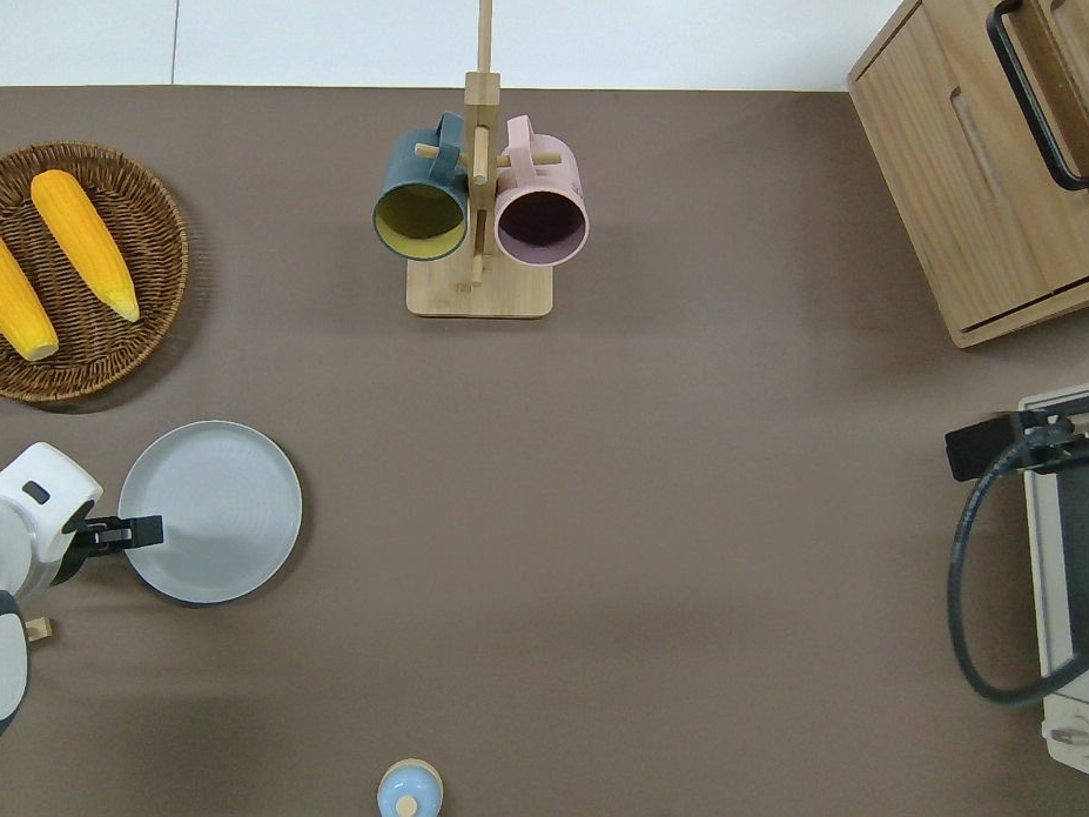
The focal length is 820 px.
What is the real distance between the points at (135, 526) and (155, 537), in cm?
3.6
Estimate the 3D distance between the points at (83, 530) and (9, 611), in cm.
15.1
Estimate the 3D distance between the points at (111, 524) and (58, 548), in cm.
12.7
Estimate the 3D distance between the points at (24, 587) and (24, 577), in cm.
1.2
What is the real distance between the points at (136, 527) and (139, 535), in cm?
1.2
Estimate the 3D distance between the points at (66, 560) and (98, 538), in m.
0.050
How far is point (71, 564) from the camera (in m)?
0.684
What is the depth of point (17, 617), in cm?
56.7
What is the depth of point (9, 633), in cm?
55.6
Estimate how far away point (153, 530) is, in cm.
77.3
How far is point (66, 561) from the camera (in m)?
0.678
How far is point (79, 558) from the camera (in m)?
0.697
